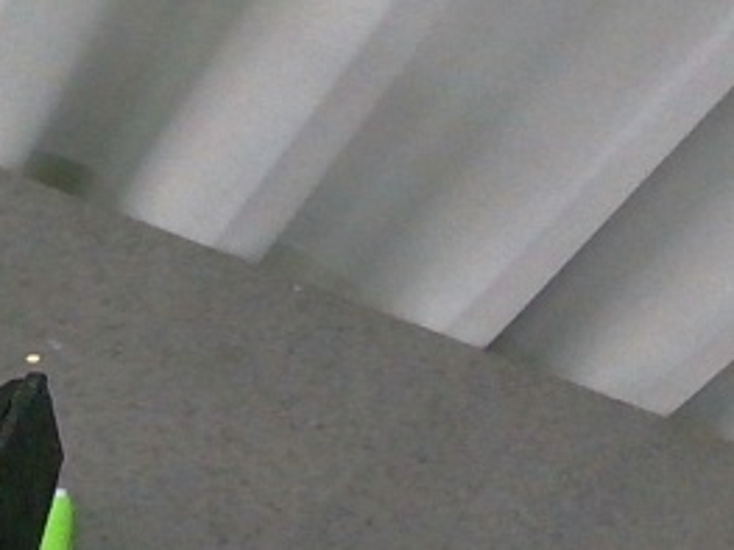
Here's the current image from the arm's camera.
What's the camera depth reading for point (612, 478)? Measure in centimeters. 66.4
What's the camera's distance to point (213, 442)? Measure in centimeters. 50.4
Work out how far point (464, 367) is from the camera's viewpoint. Measure in centimeters. 65.6
Can you measure point (288, 389) to point (213, 442)? Measure in centimeters. 6.2
I'd like to know how much farther point (559, 436) is than point (1, 26) from where the camera is. Measure in centimeters. 18.2
camera to point (288, 389) distance pls
Measure in centimeters. 55.5
Estimate how far point (433, 166) lies from point (464, 367) in the physical scene. Measure in centimeters. 12.0
What's the as-the-crow-flies distance from point (1, 26) to point (612, 478)? Measure in centimeters. 42.2
